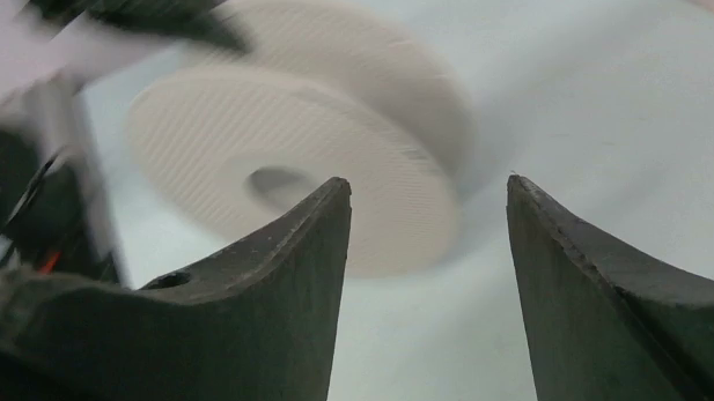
> How far is it, along the gripper's heading, from the fingertips to the spool near <338, 104>?
(A) 7.1 cm
(B) 10.5 cm
(C) 4.8 cm
A
> To grab the spool near <338, 104>, do I steer left or right?
(A) right
(B) left
B
